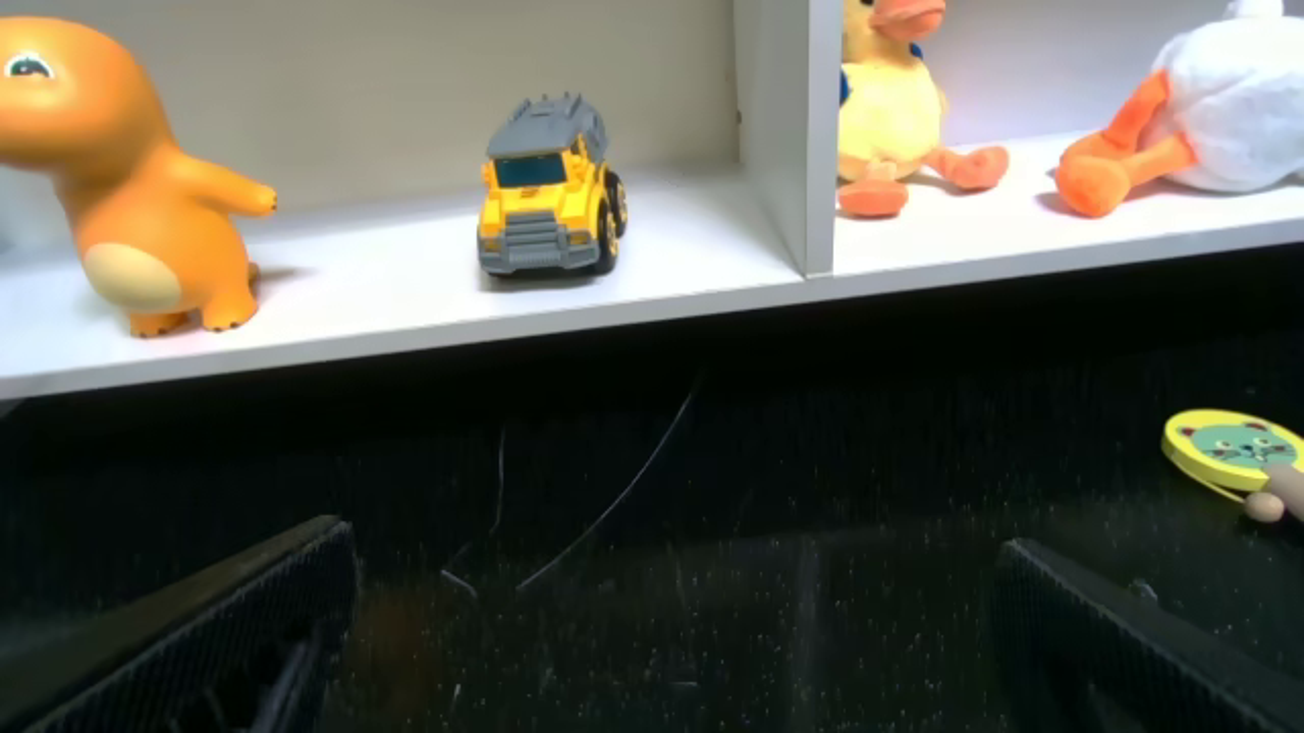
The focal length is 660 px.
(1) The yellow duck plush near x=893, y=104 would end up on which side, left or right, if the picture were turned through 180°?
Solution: Left.
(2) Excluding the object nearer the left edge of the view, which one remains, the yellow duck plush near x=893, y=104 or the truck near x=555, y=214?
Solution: The yellow duck plush.
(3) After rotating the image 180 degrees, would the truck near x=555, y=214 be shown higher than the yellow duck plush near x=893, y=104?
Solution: Yes.
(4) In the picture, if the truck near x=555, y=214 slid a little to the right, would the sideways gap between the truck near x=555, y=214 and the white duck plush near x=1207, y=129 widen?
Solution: No.
